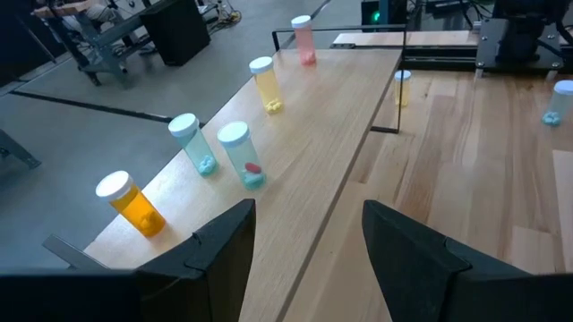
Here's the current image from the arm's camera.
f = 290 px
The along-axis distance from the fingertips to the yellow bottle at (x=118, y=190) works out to 10.1 cm.
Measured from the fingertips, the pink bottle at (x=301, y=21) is 34.5 cm away.
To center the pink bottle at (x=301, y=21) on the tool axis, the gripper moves 0.6 cm right and 10.2 cm up.
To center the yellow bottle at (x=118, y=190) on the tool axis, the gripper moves 13.9 cm left and 3.9 cm down.
